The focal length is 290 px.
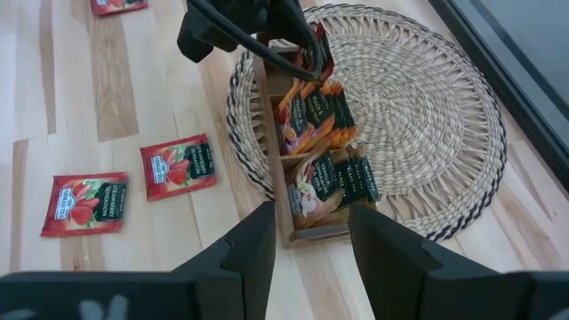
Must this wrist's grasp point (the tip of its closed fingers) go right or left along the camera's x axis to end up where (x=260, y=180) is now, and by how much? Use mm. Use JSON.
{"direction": "left", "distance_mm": 39}

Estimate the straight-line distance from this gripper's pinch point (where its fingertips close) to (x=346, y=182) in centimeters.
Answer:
15.6

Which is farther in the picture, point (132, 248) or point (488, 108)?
point (488, 108)

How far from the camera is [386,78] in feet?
1.32

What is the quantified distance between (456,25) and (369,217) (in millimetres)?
494

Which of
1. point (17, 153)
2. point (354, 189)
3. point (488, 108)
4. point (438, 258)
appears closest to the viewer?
point (438, 258)

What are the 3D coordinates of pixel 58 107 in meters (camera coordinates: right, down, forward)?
(-0.275, -0.067, 0.345)

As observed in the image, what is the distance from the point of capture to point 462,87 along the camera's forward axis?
1.344ft

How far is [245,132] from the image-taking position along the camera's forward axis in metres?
0.35

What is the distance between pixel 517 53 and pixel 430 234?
0.38 metres

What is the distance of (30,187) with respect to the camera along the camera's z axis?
304 millimetres

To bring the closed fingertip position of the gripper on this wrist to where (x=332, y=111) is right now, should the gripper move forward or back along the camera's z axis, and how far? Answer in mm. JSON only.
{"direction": "forward", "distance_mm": 181}

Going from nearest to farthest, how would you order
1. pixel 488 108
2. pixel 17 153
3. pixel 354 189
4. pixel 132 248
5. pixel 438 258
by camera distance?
pixel 438 258 → pixel 354 189 → pixel 132 248 → pixel 17 153 → pixel 488 108

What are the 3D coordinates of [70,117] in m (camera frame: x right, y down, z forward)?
(-0.257, -0.053, 0.341)

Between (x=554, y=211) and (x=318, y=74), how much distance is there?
0.33 metres

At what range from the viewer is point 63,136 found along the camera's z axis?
0.33m

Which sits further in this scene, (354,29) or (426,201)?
(354,29)

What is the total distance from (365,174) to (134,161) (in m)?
0.25

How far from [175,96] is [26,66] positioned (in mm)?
195

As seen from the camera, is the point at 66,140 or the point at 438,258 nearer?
the point at 438,258

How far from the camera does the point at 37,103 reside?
13.57 inches

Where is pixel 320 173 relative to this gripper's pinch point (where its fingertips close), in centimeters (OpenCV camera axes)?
(2.1, -0.8, 15.3)

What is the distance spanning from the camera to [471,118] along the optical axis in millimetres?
388

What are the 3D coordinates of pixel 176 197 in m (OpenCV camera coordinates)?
(-0.119, 0.039, 0.314)

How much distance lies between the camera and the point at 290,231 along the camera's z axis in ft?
0.85

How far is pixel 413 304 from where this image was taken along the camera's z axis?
0.206ft

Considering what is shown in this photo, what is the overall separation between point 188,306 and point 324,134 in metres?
0.25
